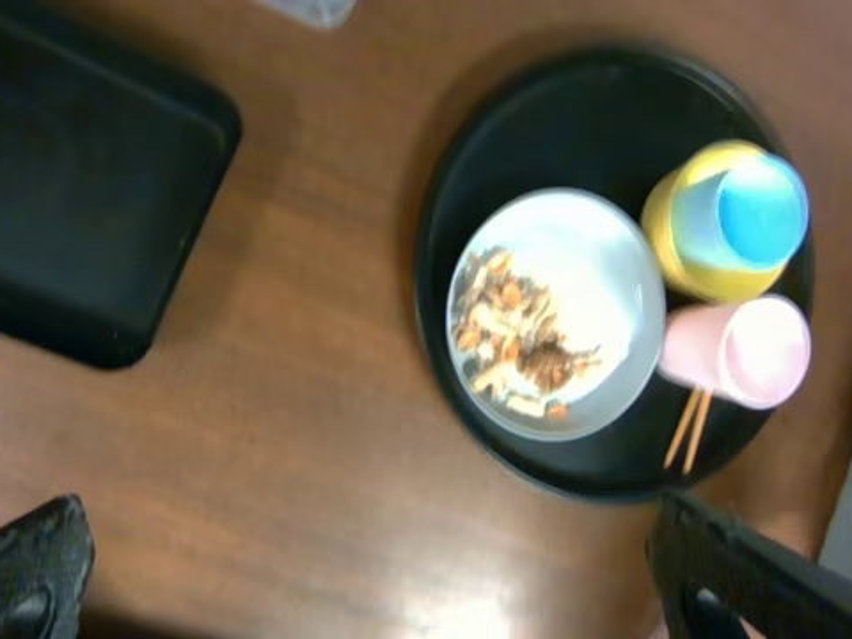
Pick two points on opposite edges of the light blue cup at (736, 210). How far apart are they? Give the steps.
Actual size ≈ 7.5 cm
Edges: (720, 173), (764, 270)
Size in the image = sqrt((764 - 720)^2 + (270 - 173)^2) = 107 px
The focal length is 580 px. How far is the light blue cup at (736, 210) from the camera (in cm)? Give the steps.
Depth = focal length * actual size / size in the image = 580 * 7.5 / 107 = 40.7 cm
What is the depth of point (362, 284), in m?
0.417
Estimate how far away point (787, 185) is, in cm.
40.1
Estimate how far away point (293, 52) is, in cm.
40.0
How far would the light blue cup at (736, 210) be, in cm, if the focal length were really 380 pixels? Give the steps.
Depth = focal length * actual size / size in the image = 380 * 7.5 / 107 = 26.6 cm
